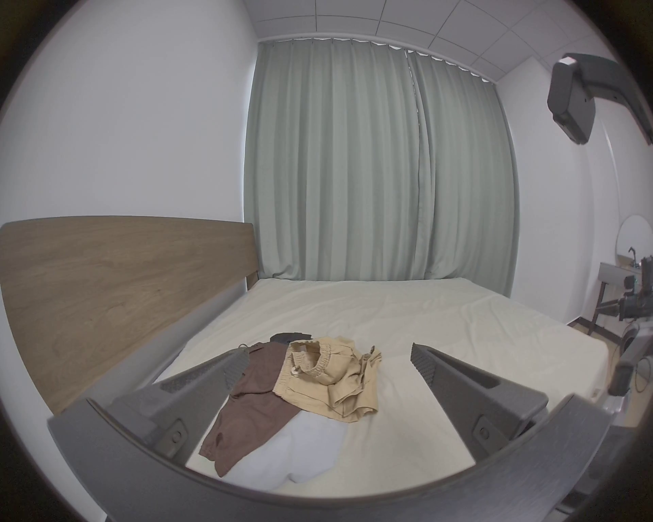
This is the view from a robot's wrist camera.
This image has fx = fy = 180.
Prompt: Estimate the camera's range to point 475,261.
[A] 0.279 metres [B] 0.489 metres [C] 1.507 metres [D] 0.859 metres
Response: [C]

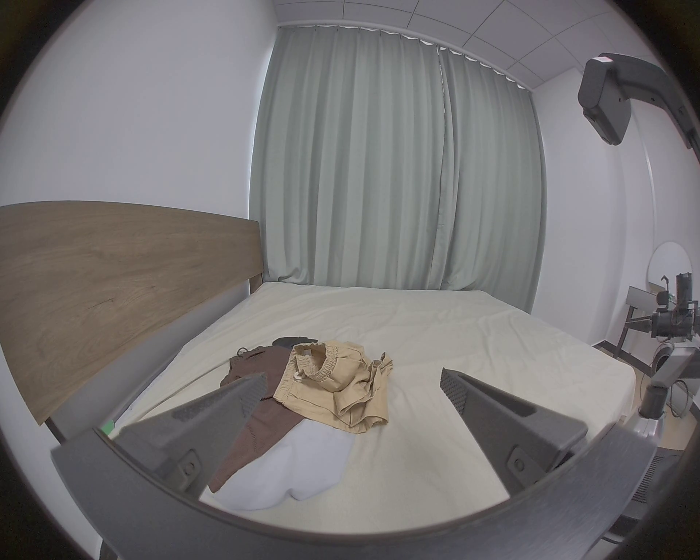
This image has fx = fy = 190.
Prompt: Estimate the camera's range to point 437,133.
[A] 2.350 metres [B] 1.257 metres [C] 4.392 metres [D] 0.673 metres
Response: [B]

